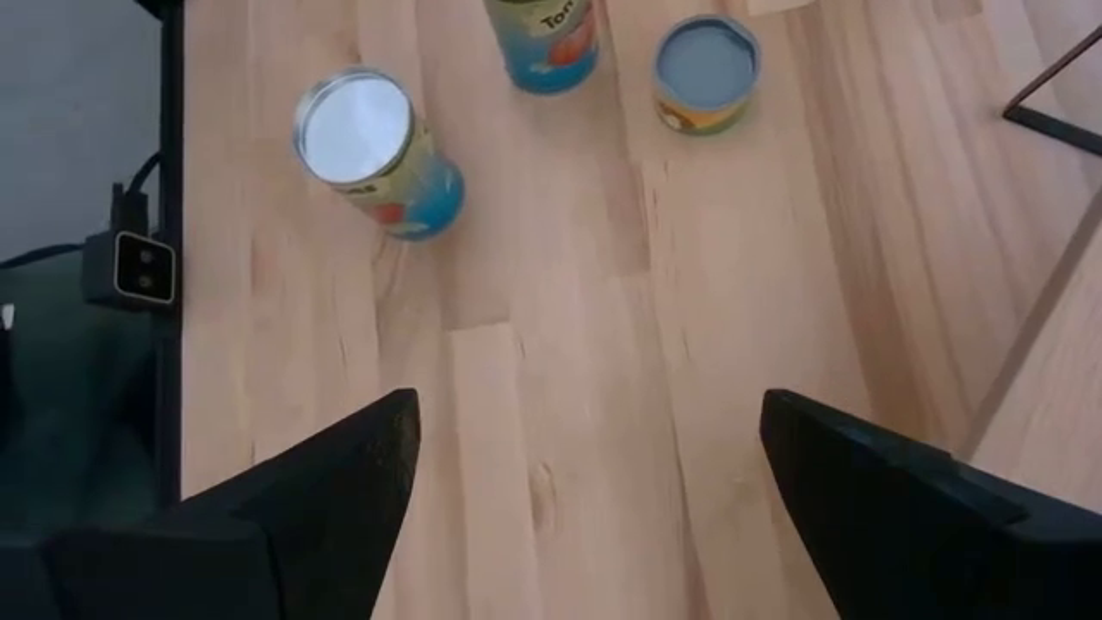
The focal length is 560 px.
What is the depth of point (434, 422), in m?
0.360
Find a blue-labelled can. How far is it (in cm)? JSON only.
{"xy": [544, 28], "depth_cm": 32.2}
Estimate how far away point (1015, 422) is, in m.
0.180
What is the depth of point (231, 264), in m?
0.405
